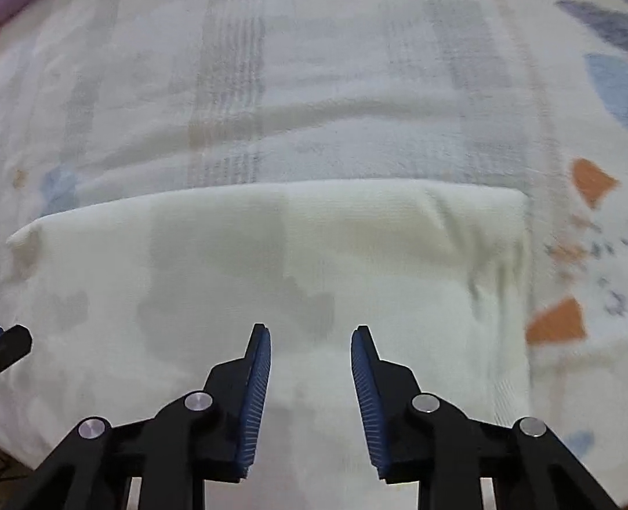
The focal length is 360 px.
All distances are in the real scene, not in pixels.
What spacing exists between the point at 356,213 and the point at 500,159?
0.433ft

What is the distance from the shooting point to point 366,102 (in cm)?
27.8

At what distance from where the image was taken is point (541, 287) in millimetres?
255

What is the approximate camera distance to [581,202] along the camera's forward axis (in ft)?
0.806

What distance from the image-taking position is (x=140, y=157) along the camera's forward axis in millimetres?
314

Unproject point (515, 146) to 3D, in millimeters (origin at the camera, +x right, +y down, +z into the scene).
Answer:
(171, -90, 258)

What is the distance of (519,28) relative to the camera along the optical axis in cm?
25.7

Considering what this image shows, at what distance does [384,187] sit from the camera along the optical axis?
268mm

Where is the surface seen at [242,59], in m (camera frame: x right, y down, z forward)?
(-0.068, -0.188, 0.303)

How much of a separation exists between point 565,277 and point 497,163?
115mm

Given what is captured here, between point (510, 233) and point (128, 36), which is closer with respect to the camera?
point (510, 233)

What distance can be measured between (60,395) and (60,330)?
0.080 meters

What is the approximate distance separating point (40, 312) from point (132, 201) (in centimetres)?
19.5

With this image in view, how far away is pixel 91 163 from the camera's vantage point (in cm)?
32.4

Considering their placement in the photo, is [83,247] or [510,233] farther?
[83,247]

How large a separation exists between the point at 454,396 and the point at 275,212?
0.206 meters

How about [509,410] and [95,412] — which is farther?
[95,412]

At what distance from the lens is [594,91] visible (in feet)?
0.788

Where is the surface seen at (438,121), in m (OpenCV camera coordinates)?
(0.104, -0.110, 0.270)

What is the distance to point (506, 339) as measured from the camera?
246 millimetres

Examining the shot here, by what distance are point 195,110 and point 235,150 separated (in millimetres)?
66
